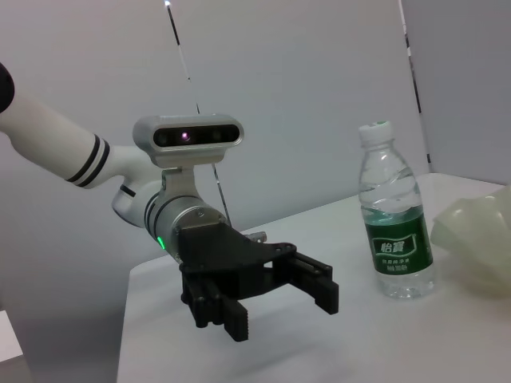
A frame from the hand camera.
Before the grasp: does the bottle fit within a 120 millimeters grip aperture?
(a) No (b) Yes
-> (b) Yes
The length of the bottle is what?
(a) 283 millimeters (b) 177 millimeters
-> (b) 177 millimeters
